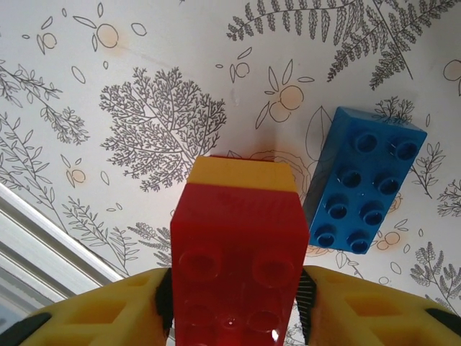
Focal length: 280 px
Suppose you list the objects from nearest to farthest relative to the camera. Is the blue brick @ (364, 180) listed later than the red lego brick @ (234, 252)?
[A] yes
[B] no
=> A
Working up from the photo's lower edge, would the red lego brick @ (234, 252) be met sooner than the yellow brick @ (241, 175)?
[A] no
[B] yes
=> B
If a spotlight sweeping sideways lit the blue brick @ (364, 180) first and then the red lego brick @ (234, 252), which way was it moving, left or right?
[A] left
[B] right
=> A
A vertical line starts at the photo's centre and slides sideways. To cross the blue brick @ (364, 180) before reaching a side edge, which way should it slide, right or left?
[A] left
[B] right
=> B
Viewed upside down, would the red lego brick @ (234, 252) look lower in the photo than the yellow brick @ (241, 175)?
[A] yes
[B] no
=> B
